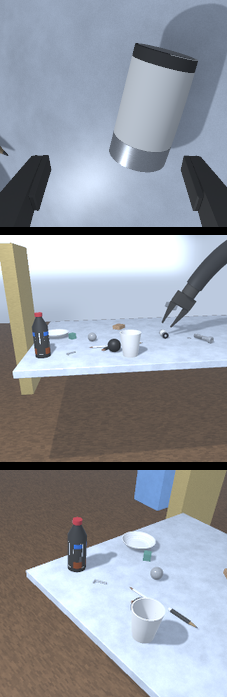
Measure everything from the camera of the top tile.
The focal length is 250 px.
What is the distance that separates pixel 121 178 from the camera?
6.66 inches

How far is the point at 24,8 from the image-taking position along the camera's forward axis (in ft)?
0.599

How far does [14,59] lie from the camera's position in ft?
0.654

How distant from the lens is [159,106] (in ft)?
0.366

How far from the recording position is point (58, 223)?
0.217m

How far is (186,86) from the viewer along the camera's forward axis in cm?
11.2

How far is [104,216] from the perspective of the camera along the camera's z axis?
7.31 inches

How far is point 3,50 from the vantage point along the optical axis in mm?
205
